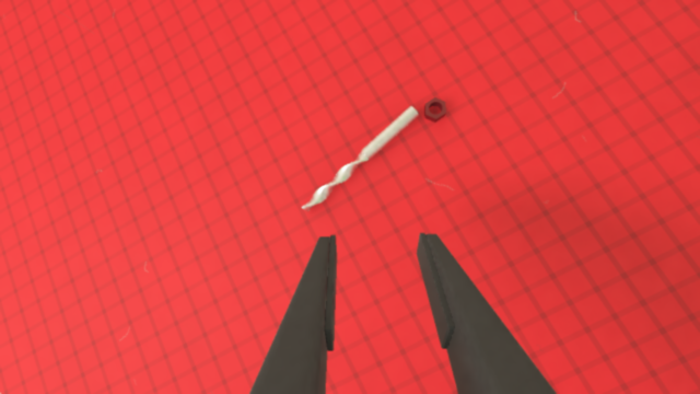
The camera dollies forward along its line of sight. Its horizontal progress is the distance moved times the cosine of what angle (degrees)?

79 degrees.

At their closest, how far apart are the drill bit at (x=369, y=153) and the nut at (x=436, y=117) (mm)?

4 mm.

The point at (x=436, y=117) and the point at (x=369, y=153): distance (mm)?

49 mm.

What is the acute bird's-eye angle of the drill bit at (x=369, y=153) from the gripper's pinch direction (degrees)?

40 degrees.

